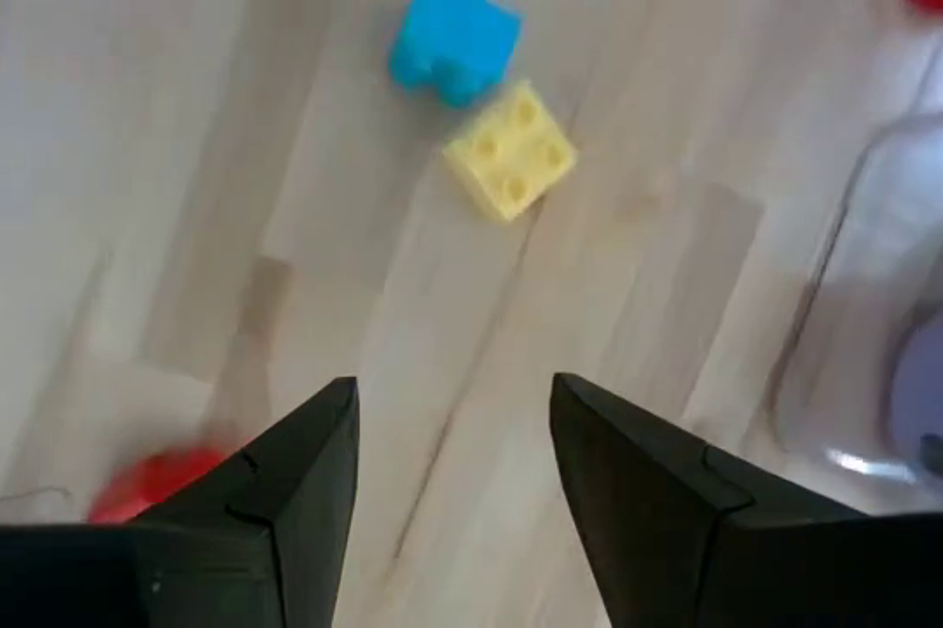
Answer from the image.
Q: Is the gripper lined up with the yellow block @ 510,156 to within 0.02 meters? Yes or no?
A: no
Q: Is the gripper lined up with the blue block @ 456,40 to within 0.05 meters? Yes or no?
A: no
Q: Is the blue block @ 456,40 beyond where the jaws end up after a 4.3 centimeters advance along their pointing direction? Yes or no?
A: yes
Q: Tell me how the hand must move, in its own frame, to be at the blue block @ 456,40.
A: 0.1 centimeters right, then 7.1 centimeters up, then 8.2 centimeters forward
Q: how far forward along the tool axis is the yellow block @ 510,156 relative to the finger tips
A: 9.0 centimeters
